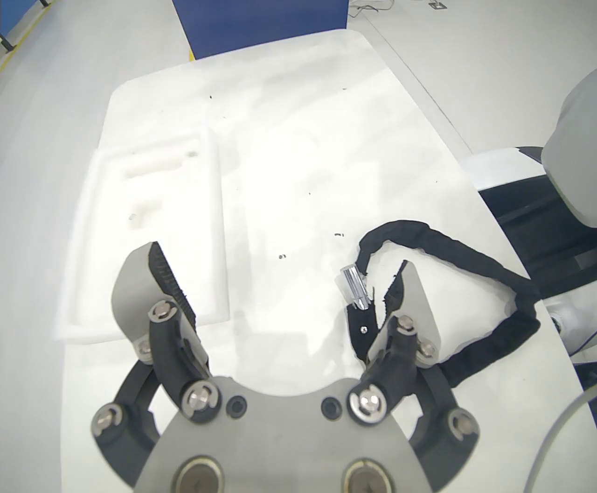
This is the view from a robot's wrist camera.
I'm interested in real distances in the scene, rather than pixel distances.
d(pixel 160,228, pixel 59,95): 238.2 cm
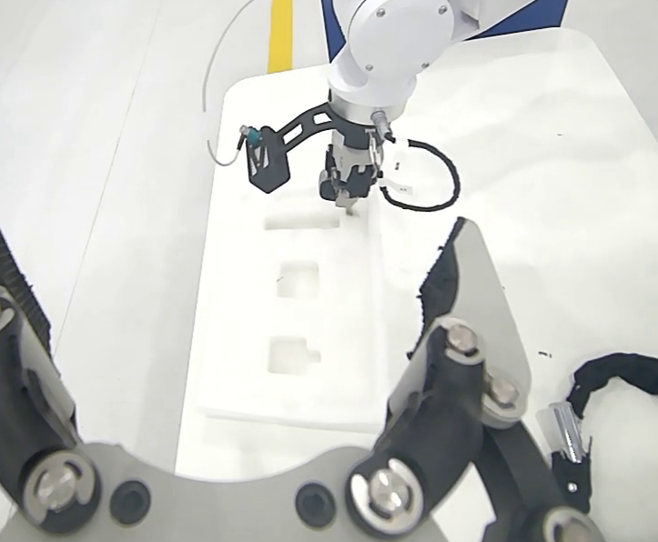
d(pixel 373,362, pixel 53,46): 244.1 cm
